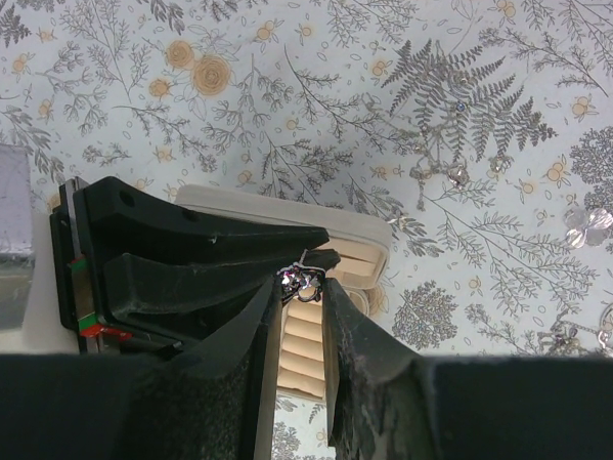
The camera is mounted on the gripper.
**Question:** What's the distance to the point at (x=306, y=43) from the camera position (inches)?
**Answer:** approximately 15.0in

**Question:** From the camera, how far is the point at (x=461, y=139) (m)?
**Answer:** approximately 0.361m

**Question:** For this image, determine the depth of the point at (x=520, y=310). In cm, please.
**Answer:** approximately 35.4cm

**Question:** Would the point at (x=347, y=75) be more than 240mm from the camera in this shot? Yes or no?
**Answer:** yes

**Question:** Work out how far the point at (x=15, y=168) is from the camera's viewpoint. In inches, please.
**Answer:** approximately 4.1in

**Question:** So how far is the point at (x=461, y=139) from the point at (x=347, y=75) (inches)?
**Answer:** approximately 4.7in

